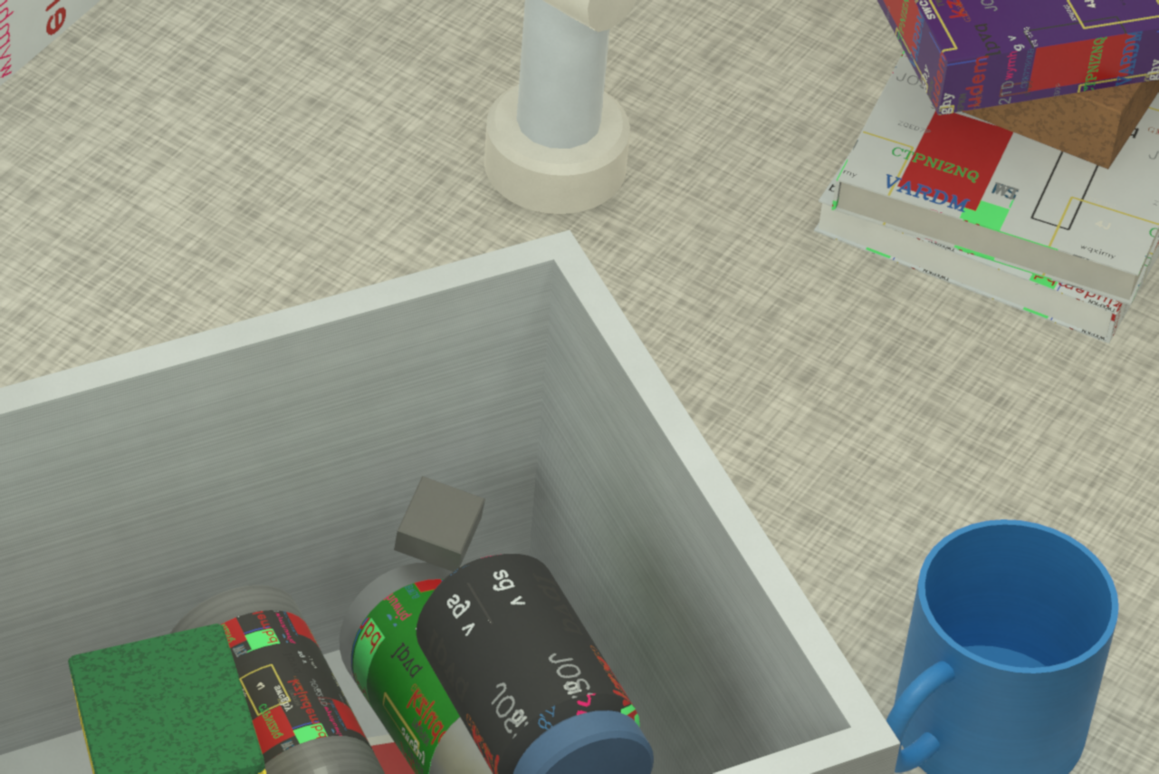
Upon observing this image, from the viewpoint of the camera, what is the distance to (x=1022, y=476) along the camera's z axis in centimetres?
186.2

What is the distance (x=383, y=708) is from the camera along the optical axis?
1.619 meters

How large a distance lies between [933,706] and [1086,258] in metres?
0.306

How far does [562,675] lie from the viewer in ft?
4.894

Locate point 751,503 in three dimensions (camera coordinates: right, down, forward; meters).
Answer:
(0.083, 0.056, 1.839)

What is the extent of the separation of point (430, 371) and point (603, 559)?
0.114 meters

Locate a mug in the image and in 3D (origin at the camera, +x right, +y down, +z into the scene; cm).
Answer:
(1010,621), at (19.8, 10.8, 176.7)

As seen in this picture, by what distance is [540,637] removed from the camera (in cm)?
150.6

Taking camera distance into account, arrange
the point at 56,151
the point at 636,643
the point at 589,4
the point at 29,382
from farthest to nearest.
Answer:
1. the point at 56,151
2. the point at 589,4
3. the point at 636,643
4. the point at 29,382

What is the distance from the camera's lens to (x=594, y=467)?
5.426 feet

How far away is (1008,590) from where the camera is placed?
5.749 ft

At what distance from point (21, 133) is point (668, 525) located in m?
0.544

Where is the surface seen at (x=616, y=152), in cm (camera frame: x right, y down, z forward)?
(1.9, -11.9, 195.5)

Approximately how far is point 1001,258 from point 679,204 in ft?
0.558

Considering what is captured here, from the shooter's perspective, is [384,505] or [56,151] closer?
[384,505]

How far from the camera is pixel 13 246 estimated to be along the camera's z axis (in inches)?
75.83

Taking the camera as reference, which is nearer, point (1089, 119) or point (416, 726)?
point (416, 726)

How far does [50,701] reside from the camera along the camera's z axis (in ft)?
5.547
